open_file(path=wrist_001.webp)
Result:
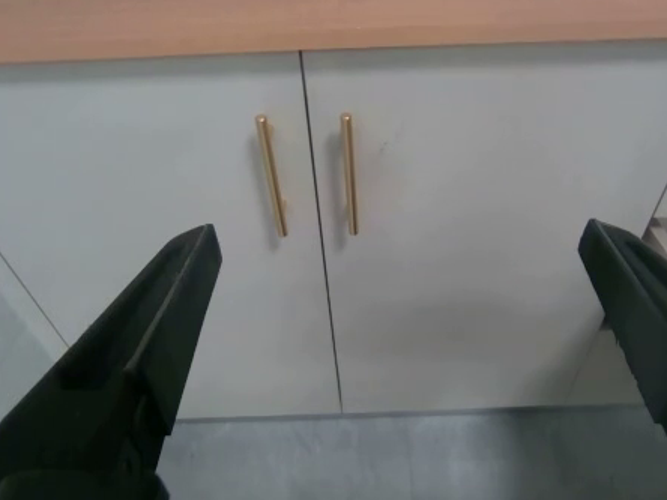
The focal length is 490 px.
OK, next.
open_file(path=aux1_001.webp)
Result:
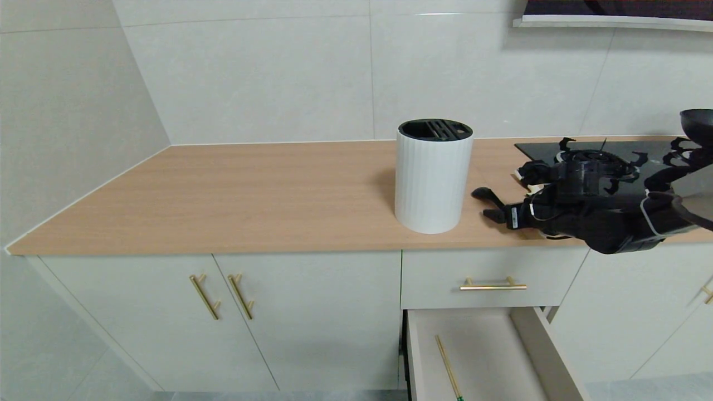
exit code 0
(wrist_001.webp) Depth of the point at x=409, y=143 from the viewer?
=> The point at x=409, y=143 sits about 17.7 inches away.
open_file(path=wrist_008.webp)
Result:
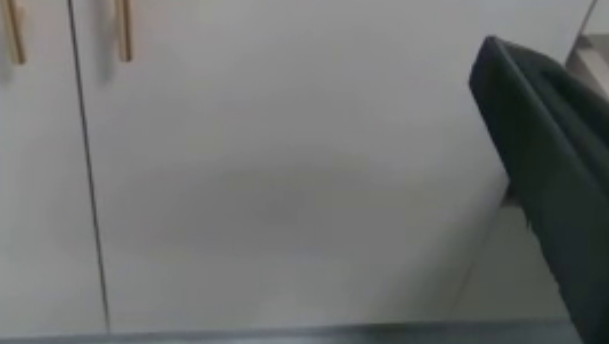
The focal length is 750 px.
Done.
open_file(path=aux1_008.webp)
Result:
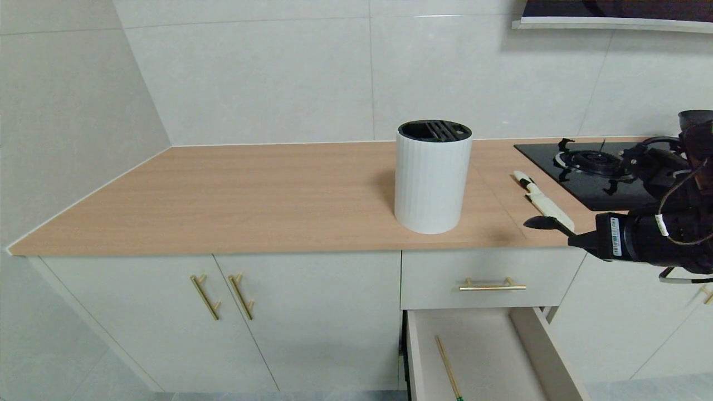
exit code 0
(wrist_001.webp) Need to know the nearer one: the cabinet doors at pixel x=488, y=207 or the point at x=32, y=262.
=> The cabinet doors at pixel x=488, y=207 is nearer the lens.
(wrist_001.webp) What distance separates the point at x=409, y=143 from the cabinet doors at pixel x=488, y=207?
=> approx 4.6 inches
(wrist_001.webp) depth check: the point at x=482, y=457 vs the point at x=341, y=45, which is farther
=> Looks like the point at x=482, y=457.
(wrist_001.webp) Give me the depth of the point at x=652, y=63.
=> Roughly 15.3 inches from the viewpoint.
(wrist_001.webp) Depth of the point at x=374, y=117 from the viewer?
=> Somewhere near 17.0 inches.
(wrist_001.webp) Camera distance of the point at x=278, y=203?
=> It's roughly 18.1 inches from the lens.
